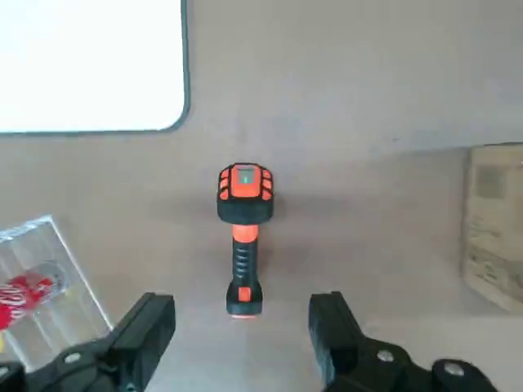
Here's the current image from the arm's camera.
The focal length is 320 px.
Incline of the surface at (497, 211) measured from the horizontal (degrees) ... 90
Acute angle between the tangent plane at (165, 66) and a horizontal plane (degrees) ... 1
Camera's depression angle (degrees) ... 82
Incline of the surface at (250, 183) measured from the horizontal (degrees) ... 51
